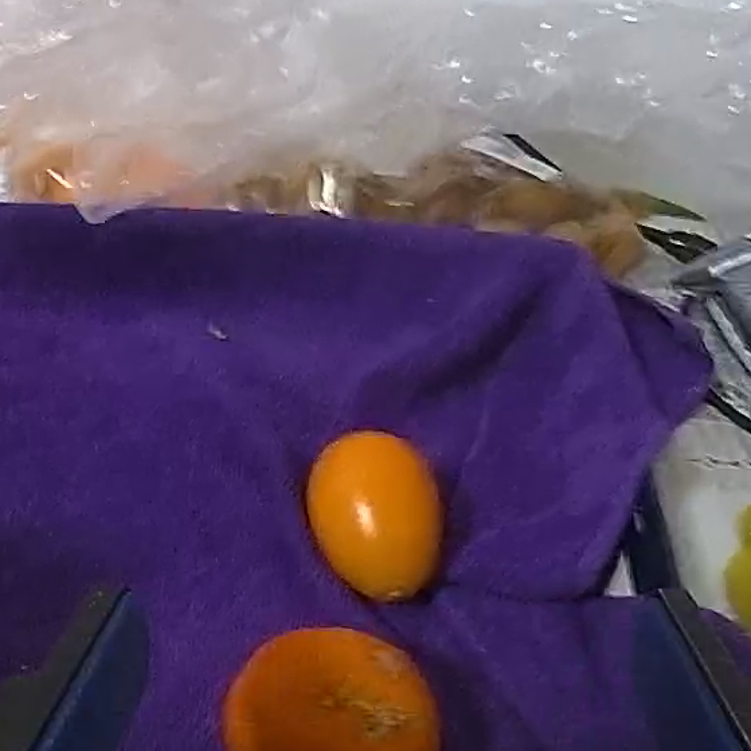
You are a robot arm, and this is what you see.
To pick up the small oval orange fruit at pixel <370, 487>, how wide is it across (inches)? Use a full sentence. The real width of the small oval orange fruit at pixel <370, 487> is roughly 1.2 in.
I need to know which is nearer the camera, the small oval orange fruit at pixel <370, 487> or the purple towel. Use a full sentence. Of the small oval orange fruit at pixel <370, 487> and the purple towel, nearest the camera position is the small oval orange fruit.
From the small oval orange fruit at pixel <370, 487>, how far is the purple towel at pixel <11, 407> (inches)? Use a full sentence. The 3D distance between the small oval orange fruit at pixel <370, 487> and the purple towel at pixel <11, 407> comes to 4.8 in.
